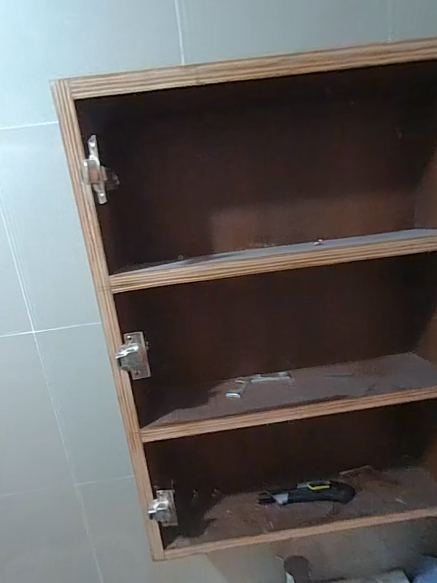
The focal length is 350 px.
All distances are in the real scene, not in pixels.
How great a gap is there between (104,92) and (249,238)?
10.89 inches

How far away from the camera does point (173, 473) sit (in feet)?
1.901

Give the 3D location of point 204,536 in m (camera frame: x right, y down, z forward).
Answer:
(-0.024, 0.392, 0.516)

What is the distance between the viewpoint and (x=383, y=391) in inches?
19.93

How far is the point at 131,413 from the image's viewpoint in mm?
459

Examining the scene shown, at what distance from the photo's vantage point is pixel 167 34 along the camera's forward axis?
63.8cm

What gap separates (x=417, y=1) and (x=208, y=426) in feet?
2.230

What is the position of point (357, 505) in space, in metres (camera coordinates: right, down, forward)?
(0.226, 0.357, 0.550)

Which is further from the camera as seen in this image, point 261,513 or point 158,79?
point 261,513

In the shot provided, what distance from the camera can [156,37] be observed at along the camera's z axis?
650 mm

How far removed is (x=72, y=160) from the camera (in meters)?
0.404

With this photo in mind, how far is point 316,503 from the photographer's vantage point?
55.8 cm

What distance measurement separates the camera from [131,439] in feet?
1.513

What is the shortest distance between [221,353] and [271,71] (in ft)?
1.312

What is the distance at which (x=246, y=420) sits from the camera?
49.3 centimetres

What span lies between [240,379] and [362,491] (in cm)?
28.0

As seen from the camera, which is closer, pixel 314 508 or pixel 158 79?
pixel 158 79

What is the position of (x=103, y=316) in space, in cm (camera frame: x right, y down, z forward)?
(-14.5, 3.6, 43.2)

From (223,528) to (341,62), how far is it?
0.656 metres

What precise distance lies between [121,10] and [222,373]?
0.630 m
